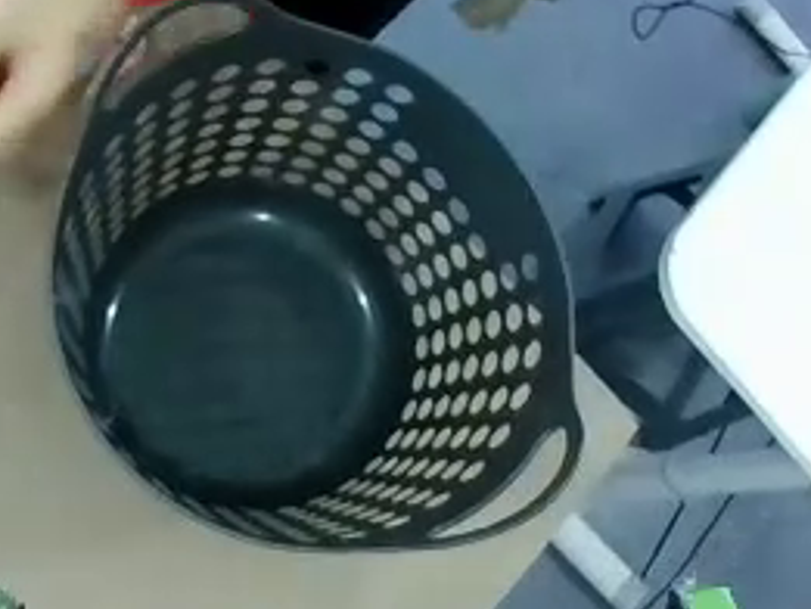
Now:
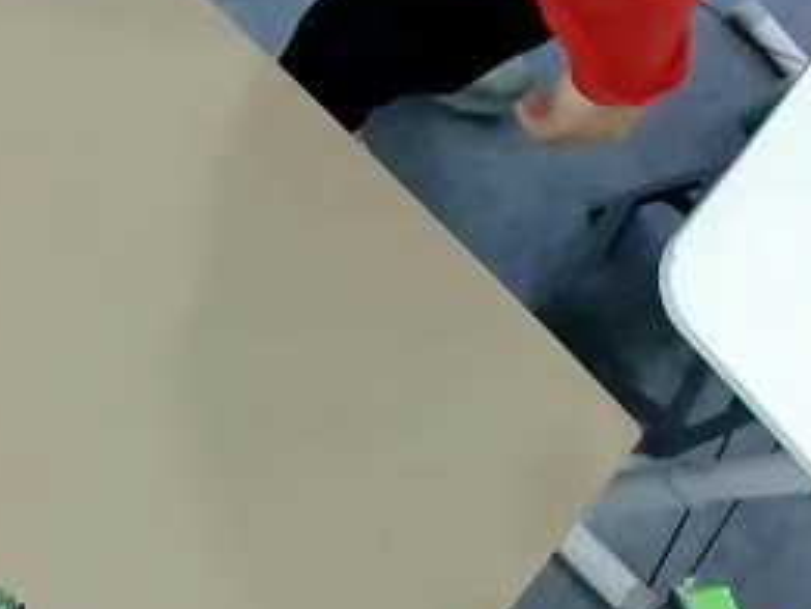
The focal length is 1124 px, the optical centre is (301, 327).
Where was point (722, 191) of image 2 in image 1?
[723, 186]
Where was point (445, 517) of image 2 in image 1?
hidden
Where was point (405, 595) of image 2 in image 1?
[401, 586]
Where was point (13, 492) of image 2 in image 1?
[11, 477]
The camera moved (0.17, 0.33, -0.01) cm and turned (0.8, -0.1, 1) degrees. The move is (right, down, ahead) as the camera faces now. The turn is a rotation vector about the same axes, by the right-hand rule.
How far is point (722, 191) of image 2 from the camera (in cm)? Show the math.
In image 1: (723, 186)
Lens distortion: too large to triangulate
Depth by eye ≈ 81.6 cm
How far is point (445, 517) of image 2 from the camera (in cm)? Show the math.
In image 1: hidden, so can't triangulate
Depth by eye ≈ 71.2 cm
